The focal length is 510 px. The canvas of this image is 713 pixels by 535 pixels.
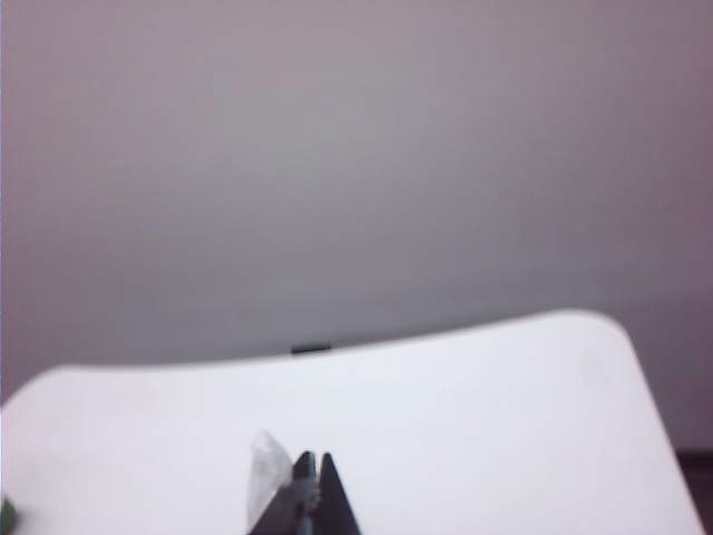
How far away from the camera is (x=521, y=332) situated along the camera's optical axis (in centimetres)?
49.4

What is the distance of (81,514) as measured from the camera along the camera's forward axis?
44.7 cm

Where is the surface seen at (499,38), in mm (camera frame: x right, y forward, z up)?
(167, 621, 278)

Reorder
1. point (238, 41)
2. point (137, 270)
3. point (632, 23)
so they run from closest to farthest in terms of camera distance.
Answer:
point (632, 23), point (238, 41), point (137, 270)

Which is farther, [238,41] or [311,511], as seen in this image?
[238,41]

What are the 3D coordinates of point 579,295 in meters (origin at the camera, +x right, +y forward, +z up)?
(0.351, 0.822, -0.048)

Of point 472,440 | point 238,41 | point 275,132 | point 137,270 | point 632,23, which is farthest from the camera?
point 137,270

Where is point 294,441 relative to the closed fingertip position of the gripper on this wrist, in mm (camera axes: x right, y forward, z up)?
(-52, 357, -120)

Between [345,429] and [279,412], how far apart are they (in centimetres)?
7.9

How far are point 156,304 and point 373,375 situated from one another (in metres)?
0.671

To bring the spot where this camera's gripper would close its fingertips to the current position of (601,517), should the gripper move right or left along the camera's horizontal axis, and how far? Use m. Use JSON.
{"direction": "right", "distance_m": 0.160}

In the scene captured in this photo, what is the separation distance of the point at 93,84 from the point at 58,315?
551 mm

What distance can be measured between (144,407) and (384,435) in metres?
0.289

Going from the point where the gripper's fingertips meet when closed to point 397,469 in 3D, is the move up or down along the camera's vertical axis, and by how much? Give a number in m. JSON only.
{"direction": "down", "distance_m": 0.122}

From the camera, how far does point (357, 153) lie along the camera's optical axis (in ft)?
2.441

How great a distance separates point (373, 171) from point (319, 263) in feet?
0.680

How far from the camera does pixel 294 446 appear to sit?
1.472ft

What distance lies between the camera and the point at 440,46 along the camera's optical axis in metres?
0.639

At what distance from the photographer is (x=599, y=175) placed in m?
0.701

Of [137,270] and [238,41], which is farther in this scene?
[137,270]

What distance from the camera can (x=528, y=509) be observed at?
34.1 centimetres

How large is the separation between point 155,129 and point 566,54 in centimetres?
59.3

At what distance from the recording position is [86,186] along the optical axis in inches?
34.38

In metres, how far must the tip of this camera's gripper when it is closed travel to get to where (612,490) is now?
0.317

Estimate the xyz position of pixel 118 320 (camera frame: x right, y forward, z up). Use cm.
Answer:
(-50.9, 106.1, -11.4)

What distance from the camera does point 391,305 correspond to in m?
0.908

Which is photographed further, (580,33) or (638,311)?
(638,311)
